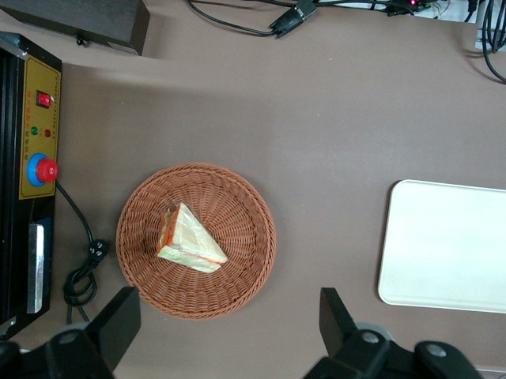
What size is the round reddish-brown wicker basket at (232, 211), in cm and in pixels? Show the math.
Real span: about 29.0 cm
Edge pixels: (116, 241), (275, 241)
Span in pixels = 275 - 116 = 159 px
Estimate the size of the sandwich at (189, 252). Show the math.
Real span: about 12.4 cm
Edge pixels: (163, 219), (205, 271)
Span in pixels = sqrt((205 - 163)^2 + (271 - 219)^2) = 67 px
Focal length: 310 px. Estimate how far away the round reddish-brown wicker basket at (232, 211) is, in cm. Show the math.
Distance from the camera = focal length * real span / span in pixels = 310 * 29.0 / 159 = 56.5 cm
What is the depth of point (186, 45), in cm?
58.9
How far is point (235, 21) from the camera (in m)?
0.592
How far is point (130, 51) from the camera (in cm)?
57.1
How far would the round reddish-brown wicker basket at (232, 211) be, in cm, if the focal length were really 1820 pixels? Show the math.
Distance from the camera = focal length * real span / span in pixels = 1820 * 29.0 / 159 = 331.9 cm
